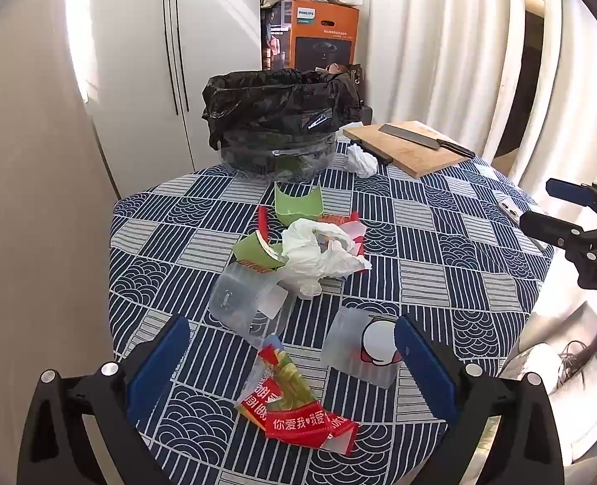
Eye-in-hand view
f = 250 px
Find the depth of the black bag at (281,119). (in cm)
32.6 centimetres or so.

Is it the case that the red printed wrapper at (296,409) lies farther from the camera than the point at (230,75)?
No.

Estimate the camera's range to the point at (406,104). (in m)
The camera is 1.073 metres from the point at (406,104).

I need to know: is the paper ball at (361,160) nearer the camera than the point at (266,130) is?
No.

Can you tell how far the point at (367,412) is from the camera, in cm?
About 20.1 centimetres from the camera.

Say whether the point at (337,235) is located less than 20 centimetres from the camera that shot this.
No.

